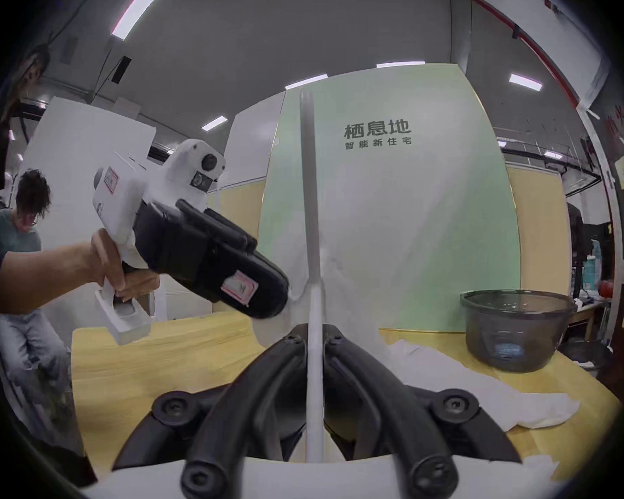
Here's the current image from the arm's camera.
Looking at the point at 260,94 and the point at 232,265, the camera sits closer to the point at 232,265.
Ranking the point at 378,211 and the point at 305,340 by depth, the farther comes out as the point at 378,211.
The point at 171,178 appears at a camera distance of 4.6 inches.
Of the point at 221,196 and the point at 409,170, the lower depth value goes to the point at 409,170.
